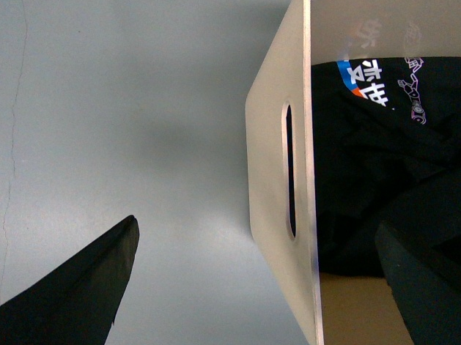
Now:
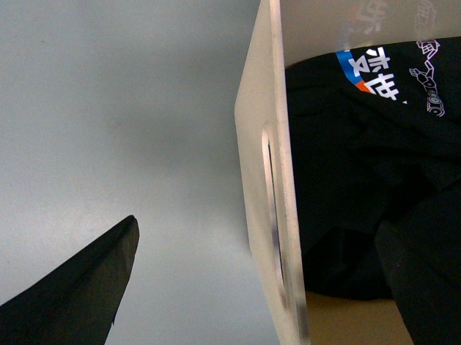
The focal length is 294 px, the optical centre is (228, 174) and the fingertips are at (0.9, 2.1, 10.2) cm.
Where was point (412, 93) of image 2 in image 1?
[400, 102]
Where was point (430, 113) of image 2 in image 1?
[414, 120]
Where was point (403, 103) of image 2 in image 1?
[391, 109]
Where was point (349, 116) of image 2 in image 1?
[345, 116]
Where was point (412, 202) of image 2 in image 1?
[394, 193]
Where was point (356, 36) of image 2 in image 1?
[354, 49]
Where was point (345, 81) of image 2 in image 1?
[343, 87]
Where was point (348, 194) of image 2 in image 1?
[340, 184]
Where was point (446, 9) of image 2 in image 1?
[430, 32]
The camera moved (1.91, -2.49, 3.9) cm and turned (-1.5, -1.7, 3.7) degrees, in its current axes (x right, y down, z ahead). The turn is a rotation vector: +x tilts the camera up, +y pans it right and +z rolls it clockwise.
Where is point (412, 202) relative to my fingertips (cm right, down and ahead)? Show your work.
In image 1: (394, 193)
Lens distortion: small
Without the rotation = (394, 193) rotated by (1.5, 1.7, -3.7) degrees = (406, 174)
Parallax in y = 174 - 202 = -28 px
Pixels from centre = 174 - 174 = 0 px
Depth = (focal length * move down - pixels from centre * move ahead) / parallax = (294 * (-2.49) - 0 * 3.9) / (-28) = (-732.06 - 0) / (-28) = -732.06 / (-28) = 26.1 cm
Right of the camera ~ 16.5 cm
Down from the camera ~ 2.6 cm
From the fingertips = (right, down, depth) - fingertips = (16.5, 2.6, 26.1) - (0.9, 2.1, 10.2) = (15.6, 0.5, 15.9) cm
Is that point where the fingertips would close? no
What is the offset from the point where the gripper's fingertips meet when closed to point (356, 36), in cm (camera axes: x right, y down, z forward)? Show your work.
In image 1: (354, 49)
Lens distortion: small
Without the rotation = (354, 49) rotated by (1.5, 1.7, -3.7) degrees = (357, 30)
Parallax in y = 30 - 36 = -6 px, too small to triangulate
Depth by eye ~ 25.7 cm
Right of the camera ~ 11.4 cm
Down from the camera ~ -12.2 cm
From the fingertips = (right, down, depth) - fingertips = (11.4, -12.2, 25.7) - (0.9, 2.1, 10.2) = (10.5, -14.3, 15.5) cm
Is that point where the fingertips would close? no
